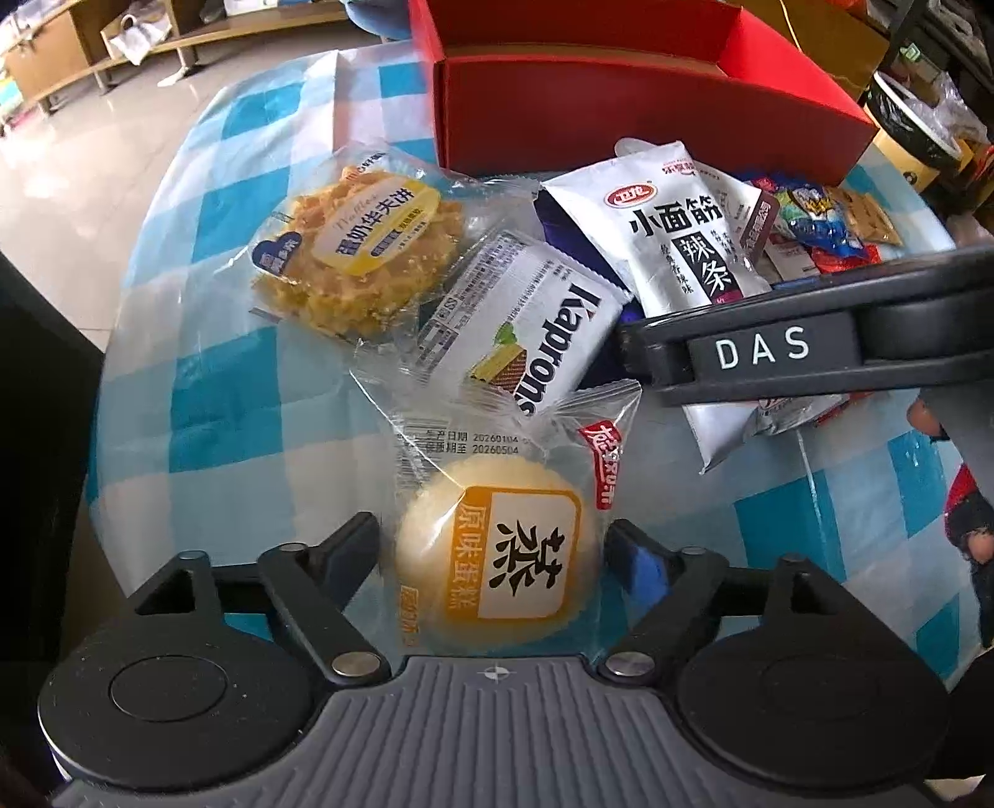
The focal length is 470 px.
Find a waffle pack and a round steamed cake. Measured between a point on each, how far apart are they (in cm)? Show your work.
Waffle pack: at (361, 249), depth ≈ 15.9 cm
Round steamed cake: at (497, 554), depth ≈ 11.1 cm
Offset in the image plane ≈ 10.8 cm
Depth offset = 15.9 − 11.1 = 4.8 cm
Straight-line distance = √(offset in the image plane² + depth offset²) = √(10.8² + 4.8²) = 11.8 cm
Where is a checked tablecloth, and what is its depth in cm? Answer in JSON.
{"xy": [205, 373], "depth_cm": 17.4}
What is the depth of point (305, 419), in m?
0.17
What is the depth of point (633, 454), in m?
0.17
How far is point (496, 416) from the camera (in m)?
0.13
